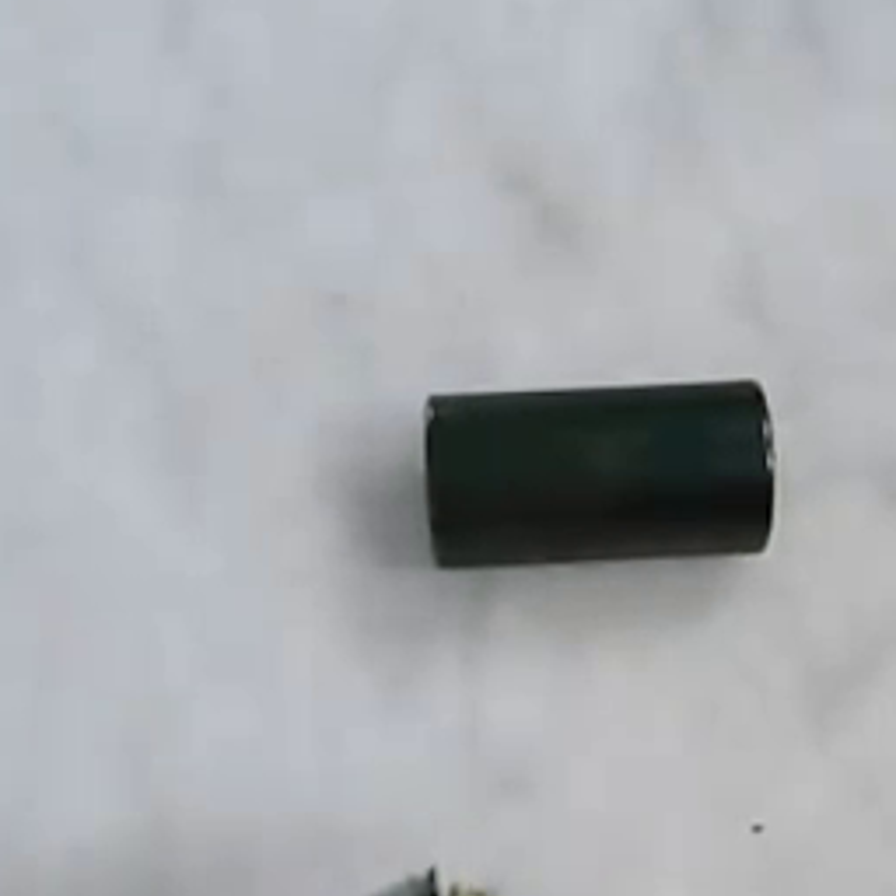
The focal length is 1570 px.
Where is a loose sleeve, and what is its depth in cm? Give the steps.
Position in the image: (603, 474)
Edge pixels: (424, 483), (770, 466)
Apparent size = √((770 - 424)² + (483 - 466)²) = 346 px
True size ≈ 3.4 cm
Distance = focal length · true size / apparent size = 1570 · 3.4 / 346 = 15.4 cm
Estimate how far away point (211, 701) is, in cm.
15.9
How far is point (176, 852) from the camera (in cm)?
15.4
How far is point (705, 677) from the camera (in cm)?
16.0
